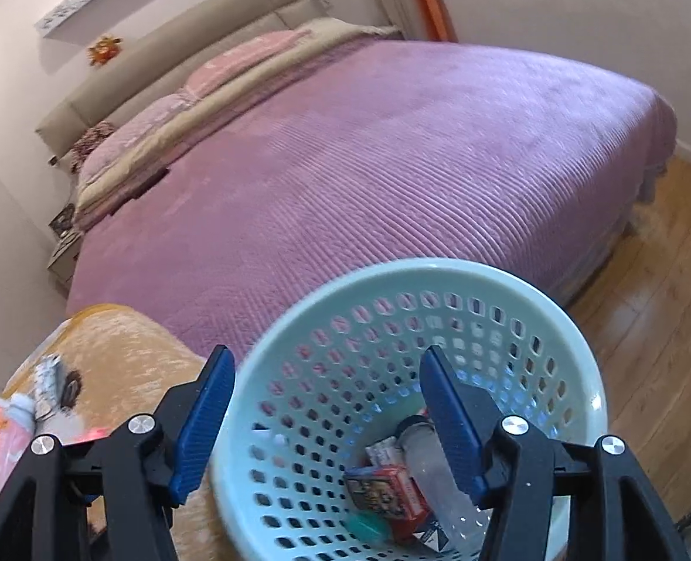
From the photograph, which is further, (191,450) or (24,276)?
(24,276)

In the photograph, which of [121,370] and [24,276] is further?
[24,276]

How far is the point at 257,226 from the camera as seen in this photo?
746mm

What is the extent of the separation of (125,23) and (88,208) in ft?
4.084

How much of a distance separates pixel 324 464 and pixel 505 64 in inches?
43.81

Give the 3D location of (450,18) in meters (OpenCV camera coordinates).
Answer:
(0.655, -1.569, 1.692)

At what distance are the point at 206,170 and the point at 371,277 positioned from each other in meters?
1.028

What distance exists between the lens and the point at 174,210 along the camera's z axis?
1002 mm

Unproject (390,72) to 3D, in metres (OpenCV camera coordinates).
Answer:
(0.163, -0.723, 1.109)

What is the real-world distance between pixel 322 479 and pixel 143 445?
296 mm

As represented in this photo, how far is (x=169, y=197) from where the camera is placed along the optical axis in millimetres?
1107

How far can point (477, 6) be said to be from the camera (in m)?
1.449

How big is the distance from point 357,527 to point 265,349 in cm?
19.7

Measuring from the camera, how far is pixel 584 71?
2.328 feet

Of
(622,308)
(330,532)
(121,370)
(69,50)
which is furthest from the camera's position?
(69,50)

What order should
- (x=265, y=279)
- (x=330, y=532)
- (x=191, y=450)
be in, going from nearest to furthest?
1. (x=191, y=450)
2. (x=330, y=532)
3. (x=265, y=279)

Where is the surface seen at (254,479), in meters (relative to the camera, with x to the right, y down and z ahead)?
(-0.068, 0.153, 0.240)

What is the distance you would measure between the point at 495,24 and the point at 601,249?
147.2 cm

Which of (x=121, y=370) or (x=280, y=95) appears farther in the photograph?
(x=280, y=95)

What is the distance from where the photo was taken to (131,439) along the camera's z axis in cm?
6.7

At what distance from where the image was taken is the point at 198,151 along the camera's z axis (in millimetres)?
1324

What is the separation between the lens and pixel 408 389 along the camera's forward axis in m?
0.406

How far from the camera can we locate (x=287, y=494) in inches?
10.23
